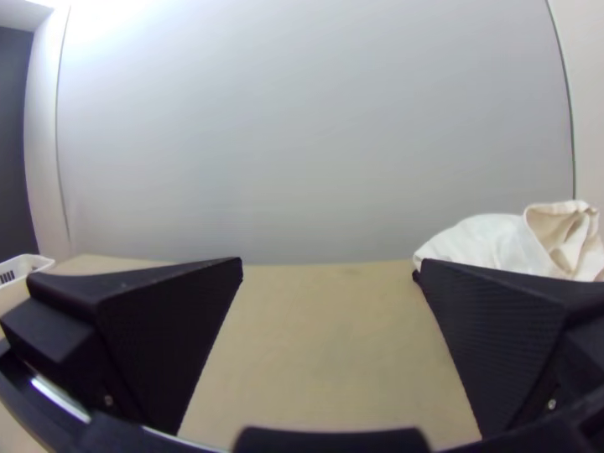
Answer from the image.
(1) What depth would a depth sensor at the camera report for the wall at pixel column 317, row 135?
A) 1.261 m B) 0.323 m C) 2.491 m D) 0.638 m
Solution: D
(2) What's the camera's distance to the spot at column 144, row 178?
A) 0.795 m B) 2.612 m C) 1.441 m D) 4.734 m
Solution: A
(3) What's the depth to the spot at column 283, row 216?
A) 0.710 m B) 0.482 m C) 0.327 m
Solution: A
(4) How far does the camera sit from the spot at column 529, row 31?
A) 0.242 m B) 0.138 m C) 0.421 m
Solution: C
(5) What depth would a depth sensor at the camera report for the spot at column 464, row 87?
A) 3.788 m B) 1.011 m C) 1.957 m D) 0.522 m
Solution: D
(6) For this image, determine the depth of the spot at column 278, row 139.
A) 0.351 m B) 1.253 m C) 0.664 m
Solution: C
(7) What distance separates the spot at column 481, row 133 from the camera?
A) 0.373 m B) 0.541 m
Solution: B
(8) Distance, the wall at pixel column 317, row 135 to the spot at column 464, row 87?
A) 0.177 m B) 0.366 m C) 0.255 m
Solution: B
